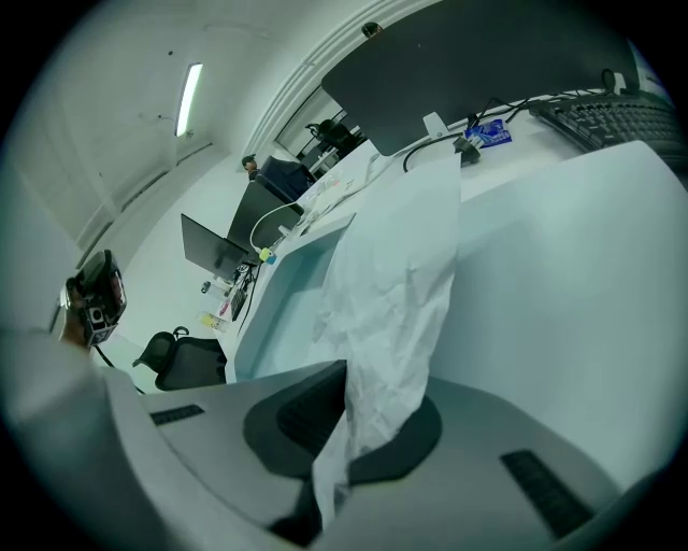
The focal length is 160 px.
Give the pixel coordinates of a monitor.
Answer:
(461, 55)

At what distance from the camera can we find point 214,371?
2.035 feet

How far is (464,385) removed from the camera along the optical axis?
9.2 centimetres

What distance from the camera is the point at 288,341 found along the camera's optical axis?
0.264 meters

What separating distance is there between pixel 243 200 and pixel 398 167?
1.960 feet

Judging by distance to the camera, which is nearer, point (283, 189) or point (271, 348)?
point (271, 348)

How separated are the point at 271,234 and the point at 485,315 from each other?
831mm

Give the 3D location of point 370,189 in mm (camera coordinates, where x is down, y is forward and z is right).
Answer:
(-207, 350, 55)

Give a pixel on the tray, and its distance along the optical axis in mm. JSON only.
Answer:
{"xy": [285, 296], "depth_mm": 362}

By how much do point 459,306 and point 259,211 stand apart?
2.435 ft

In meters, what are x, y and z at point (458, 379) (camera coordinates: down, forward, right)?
(0.077, 0.098, 0.085)

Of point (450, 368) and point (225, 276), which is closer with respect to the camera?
point (450, 368)

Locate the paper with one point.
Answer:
(398, 269)

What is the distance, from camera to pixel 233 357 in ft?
0.825

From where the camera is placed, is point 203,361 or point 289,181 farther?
point 289,181

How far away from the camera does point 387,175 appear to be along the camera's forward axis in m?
0.332

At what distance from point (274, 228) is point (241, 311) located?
1.365 ft

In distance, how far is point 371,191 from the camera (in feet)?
1.137

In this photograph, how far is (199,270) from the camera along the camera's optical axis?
2227mm

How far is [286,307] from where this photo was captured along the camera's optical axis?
1.093ft
